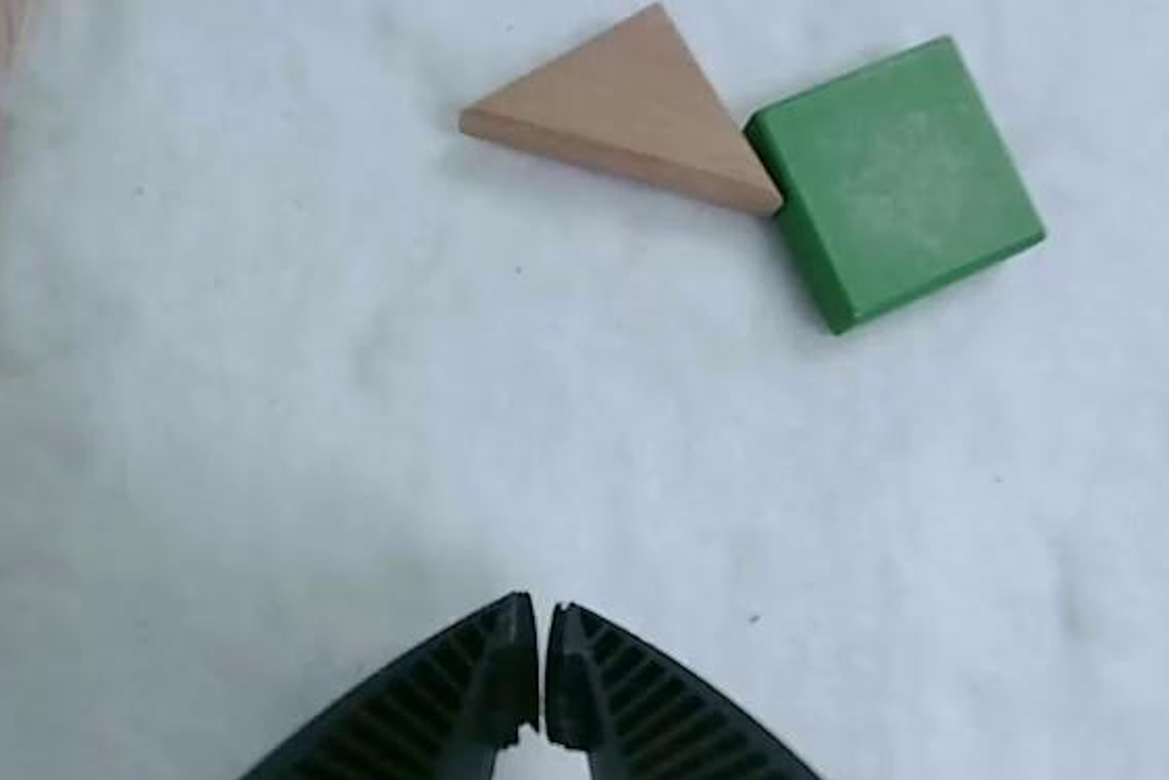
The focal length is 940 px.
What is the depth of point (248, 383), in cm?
13.2
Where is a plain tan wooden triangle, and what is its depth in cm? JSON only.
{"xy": [625, 107], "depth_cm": 13.5}
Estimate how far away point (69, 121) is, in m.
0.131
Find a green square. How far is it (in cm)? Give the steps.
Location: (887, 159)
Opposite edges: (783, 229), (997, 131)
Size in pixels = sqrt((997 - 783)**2 + (229 - 131)**2) = 235 px
Physical size ~ 3.5 cm
Depth = focal length * physical size / size in pixels = 940 * 3.5 / 235 = 14.0 cm
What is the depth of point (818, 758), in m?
0.141
